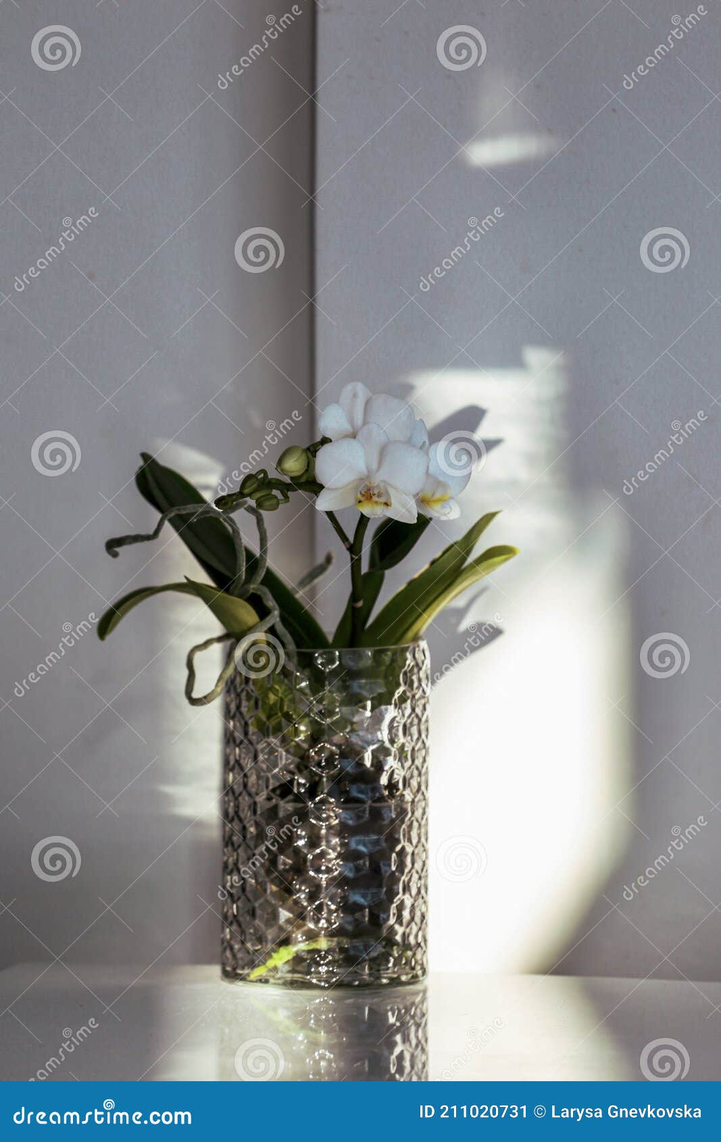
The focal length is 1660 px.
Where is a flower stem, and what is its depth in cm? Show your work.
Location: (358, 580)
Edge pixels: (355, 645), (361, 515)
Span in the image = √((361 - 355)² + (645 - 515)²) = 130 px
Actual span ≈ 7.5 cm
Distance = focal length × actual span / span in the image = 1660 × 7.5 / 130 = 95.8 cm
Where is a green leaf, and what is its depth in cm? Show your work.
Location: (221, 549)
Edge pixels: (140, 468), (325, 647)
Span in the image = √((325 - 140)² + (647 - 468)²) = 257 px
Actual span ≈ 15.0 cm
Distance = focal length × actual span / span in the image = 1660 × 15.0 / 257 = 96.9 cm
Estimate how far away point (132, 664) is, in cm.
111.1
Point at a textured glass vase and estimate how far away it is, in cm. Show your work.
Location: (328, 820)
Edge pixels: (317, 984), (338, 652)
Span in the image = √((338 - 317)² + (984 - 652)²) = 333 px
Actual span ≈ 19.0 cm
Distance = focal length × actual span / span in the image = 1660 × 19.0 / 333 = 94.7 cm
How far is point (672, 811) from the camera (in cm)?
105.1
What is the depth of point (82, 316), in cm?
113.0
